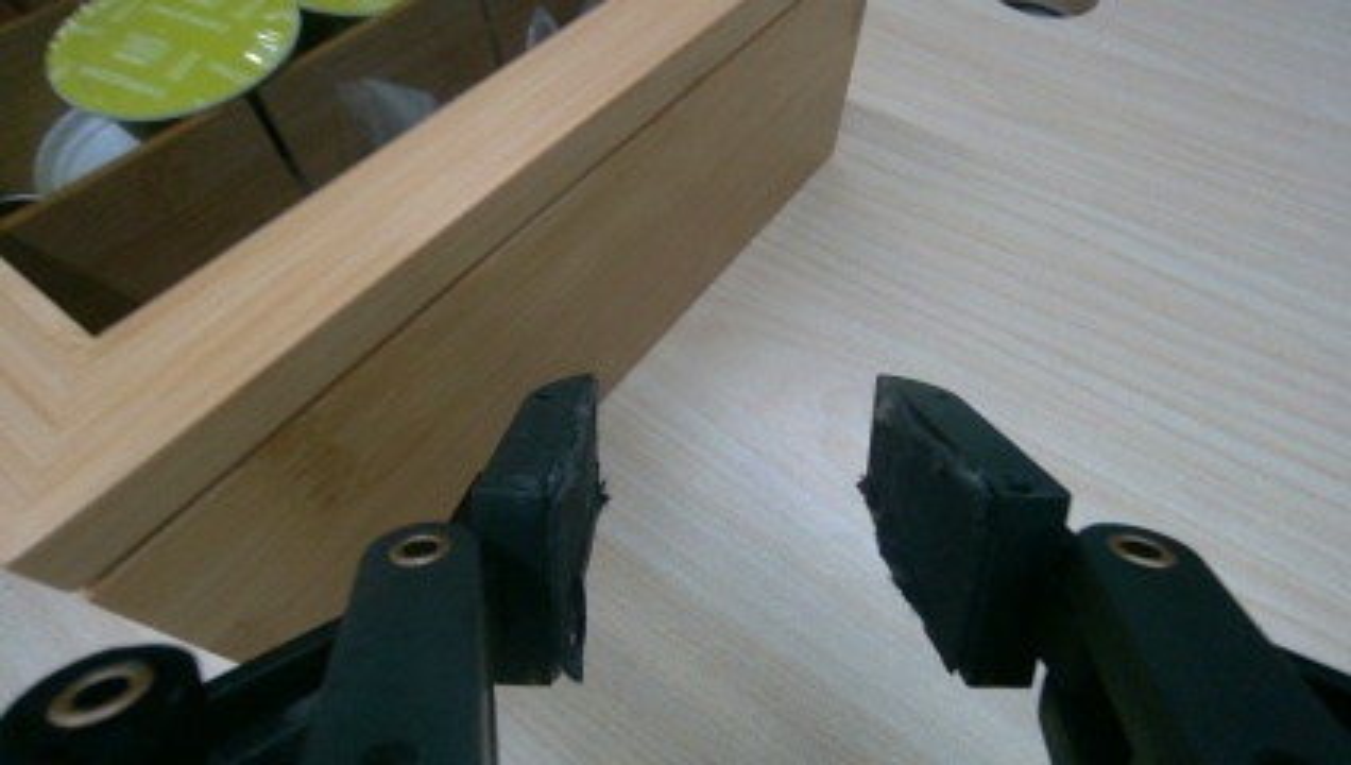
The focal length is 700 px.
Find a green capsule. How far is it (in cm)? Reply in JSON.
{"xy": [170, 49], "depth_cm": 15.3}
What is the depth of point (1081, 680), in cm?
6.5
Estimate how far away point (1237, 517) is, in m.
0.172
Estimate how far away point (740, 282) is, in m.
0.219
